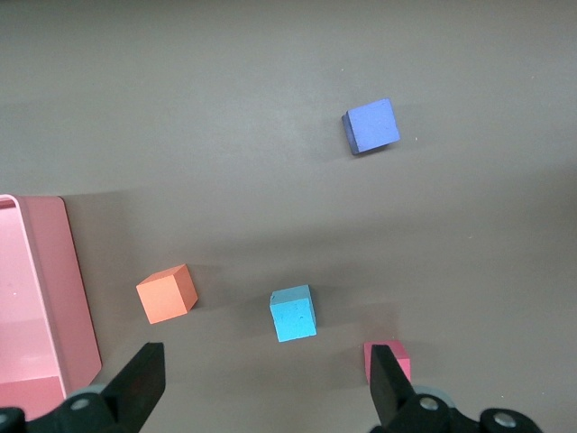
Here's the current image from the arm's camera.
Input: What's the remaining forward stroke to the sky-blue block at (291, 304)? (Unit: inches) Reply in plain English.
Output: The axial distance from the jaws to the sky-blue block at (291, 304) is 13.1 in.
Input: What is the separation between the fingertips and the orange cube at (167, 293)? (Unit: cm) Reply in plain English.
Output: From the fingertips, the distance to the orange cube at (167, 293) comes to 38.5 cm.
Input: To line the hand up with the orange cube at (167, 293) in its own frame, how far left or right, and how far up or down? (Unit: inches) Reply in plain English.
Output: The alignment correction needed for the orange cube at (167, 293) in the gripper frame is 6.7 in to the left and 2.9 in down.
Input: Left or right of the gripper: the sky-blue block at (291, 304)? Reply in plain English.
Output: Horizontally, the sky-blue block at (291, 304) is offset from the gripper to the right.
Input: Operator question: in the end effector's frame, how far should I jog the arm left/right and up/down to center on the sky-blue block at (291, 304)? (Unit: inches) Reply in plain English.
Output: The sideways and vertical offset from the gripper's axis to the sky-blue block at (291, 304) is 0.4 in to the right and 3.5 in down.
